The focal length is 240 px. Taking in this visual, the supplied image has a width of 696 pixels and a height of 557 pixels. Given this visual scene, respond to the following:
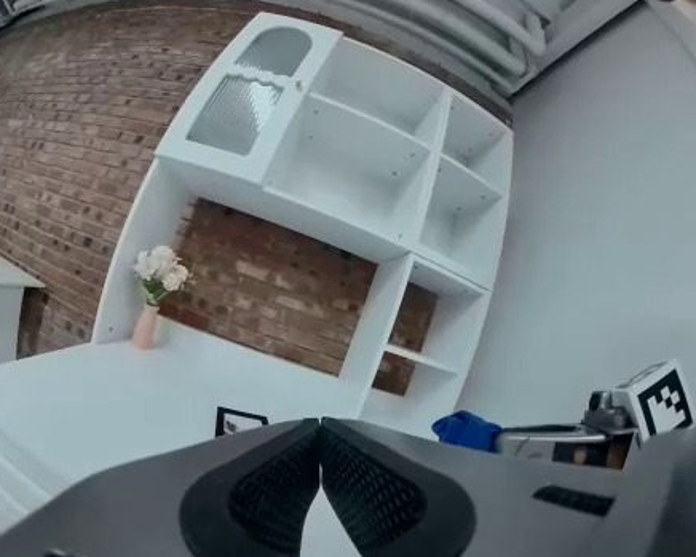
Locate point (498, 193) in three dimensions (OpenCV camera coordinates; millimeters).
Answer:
(500, -283, 734)

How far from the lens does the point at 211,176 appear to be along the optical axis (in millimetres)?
535

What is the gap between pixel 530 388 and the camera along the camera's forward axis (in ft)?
2.39

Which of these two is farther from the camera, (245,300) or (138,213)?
(245,300)

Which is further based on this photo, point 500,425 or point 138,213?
point 500,425

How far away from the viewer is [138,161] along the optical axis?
2.380 ft

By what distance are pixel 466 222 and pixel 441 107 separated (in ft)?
1.36

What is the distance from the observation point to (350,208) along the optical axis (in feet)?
2.78

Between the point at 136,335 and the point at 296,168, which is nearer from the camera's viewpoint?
the point at 136,335

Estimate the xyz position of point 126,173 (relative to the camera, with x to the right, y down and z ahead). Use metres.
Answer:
(-0.870, -0.451, 0.711)

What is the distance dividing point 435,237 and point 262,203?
2.101 ft

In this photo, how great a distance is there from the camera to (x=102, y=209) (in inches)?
26.59

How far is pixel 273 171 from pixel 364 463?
670mm

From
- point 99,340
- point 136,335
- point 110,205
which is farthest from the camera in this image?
point 110,205

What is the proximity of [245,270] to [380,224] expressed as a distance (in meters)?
0.51

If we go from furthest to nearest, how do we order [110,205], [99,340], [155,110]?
[155,110]
[110,205]
[99,340]

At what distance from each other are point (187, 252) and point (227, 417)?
0.61 m

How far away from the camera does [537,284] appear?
871mm

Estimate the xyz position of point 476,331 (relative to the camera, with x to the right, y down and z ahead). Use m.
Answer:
(0.381, 0.149, 0.672)

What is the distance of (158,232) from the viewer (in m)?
0.59

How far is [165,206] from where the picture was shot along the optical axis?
1.896 ft

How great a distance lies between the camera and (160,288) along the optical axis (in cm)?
51.5

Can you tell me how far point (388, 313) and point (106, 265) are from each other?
3.411 ft
